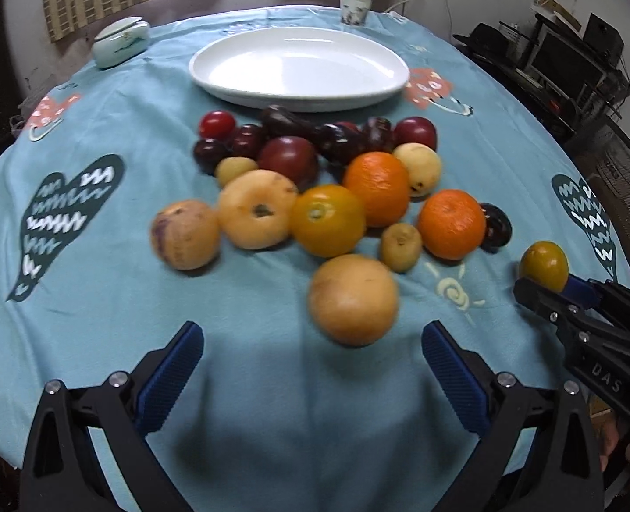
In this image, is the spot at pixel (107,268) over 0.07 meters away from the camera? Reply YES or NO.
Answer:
YES
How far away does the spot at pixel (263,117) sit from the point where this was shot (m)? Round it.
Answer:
0.17 meters
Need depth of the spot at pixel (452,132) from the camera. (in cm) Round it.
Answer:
24 centimeters
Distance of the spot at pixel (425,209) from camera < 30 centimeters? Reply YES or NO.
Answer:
YES
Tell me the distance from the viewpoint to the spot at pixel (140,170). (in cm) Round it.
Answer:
18 centimeters
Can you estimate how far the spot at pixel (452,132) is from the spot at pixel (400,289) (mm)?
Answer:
202 millimeters
